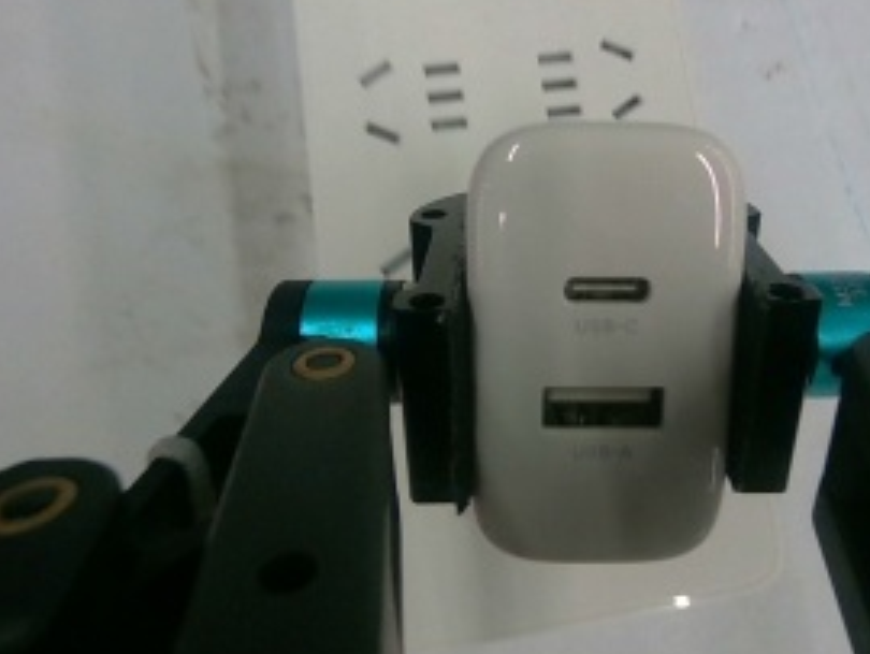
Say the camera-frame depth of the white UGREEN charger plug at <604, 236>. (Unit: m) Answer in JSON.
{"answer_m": 0.089}

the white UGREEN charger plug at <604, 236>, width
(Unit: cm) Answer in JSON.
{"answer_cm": 3.4}

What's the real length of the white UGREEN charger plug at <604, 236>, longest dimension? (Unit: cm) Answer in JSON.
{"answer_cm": 5.9}

